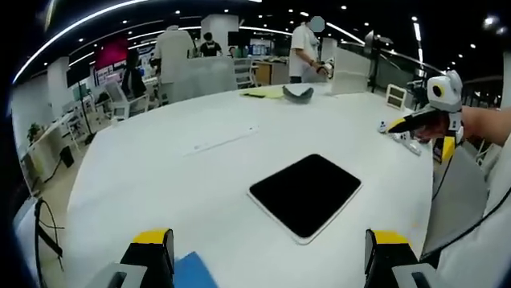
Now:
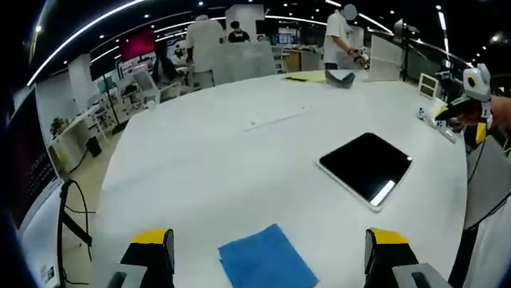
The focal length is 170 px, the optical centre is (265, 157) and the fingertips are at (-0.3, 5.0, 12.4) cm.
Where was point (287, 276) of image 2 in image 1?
out of view
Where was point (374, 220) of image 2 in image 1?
[301, 252]
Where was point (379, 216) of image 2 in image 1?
[307, 249]
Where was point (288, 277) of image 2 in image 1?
out of view
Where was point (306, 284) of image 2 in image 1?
out of view
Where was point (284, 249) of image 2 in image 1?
[202, 276]
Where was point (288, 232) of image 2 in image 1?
[206, 260]
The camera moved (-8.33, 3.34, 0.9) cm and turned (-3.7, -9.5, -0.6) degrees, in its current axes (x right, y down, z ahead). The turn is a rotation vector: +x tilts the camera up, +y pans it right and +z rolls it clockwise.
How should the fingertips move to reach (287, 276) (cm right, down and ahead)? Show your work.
Same point in image 1: out of view, so can't triangulate
Depth by eye: about 16.7 cm
Right of the camera: about 2.7 cm
Down from the camera: about 14.3 cm
From the fingertips = (right, down, depth) - fingertips = (2.7, 14.3, 16.7) - (-0.3, 5.0, 12.4) = (3.0, 9.3, 4.3) cm
Between the fingers? no
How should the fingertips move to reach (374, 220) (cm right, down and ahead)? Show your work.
Same point in image 1: (301, 252)
Lens distortion: too large to triangulate
Depth by eye: about 22.1 cm
Right of the camera: about 17.7 cm
Down from the camera: about 10.2 cm
From the fingertips = (right, down, depth) - fingertips = (17.7, 10.2, 22.1) - (-0.3, 5.0, 12.4) = (18.0, 5.2, 9.7) cm
Between the fingers? no
